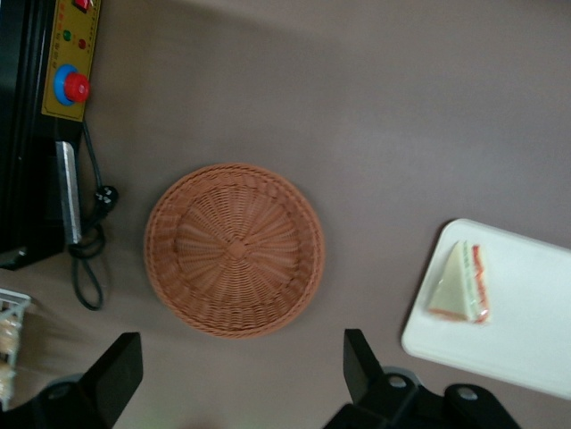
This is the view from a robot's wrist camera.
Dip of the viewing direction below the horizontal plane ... 81 degrees
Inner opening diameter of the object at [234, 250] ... 278 mm
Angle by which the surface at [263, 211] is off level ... 3 degrees
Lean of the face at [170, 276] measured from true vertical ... 37 degrees
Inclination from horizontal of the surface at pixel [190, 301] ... 47 degrees
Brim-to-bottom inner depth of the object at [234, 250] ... 43 mm
